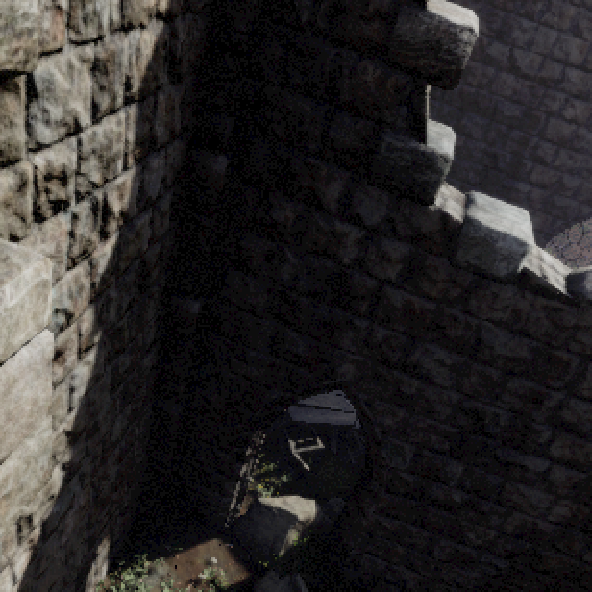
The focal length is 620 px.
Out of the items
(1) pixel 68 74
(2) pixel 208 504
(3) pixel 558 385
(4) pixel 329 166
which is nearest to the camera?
(1) pixel 68 74

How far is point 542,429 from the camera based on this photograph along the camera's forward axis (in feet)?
22.8

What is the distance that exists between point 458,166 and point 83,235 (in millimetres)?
12223

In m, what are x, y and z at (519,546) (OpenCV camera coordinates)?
(3.03, 3.41, 7.88)

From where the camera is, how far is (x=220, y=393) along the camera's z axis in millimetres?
7919

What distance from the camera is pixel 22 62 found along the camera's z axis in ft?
9.87

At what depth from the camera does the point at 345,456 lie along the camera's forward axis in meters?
11.5

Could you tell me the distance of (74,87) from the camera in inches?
147

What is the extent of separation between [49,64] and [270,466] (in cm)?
837

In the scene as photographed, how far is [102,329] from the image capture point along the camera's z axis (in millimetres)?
5261

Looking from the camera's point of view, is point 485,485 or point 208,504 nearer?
point 485,485

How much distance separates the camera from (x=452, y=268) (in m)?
6.35

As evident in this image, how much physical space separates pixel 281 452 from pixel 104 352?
6.43 m

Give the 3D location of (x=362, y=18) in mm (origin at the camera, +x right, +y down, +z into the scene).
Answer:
(541, -2225, 5646)

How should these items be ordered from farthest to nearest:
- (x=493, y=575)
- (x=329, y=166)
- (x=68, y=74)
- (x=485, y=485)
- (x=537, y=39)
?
(x=537, y=39) → (x=493, y=575) → (x=485, y=485) → (x=329, y=166) → (x=68, y=74)

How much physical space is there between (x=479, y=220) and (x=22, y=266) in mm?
4751

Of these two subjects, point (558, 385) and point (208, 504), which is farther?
point (208, 504)

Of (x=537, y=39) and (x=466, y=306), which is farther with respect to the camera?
(x=537, y=39)

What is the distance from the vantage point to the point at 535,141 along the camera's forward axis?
14.5 m

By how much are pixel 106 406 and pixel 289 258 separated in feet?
8.04

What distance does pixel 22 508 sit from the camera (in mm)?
2645

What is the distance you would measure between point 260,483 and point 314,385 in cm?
394

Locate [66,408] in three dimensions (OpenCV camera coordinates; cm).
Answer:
(-191, 95, 498)
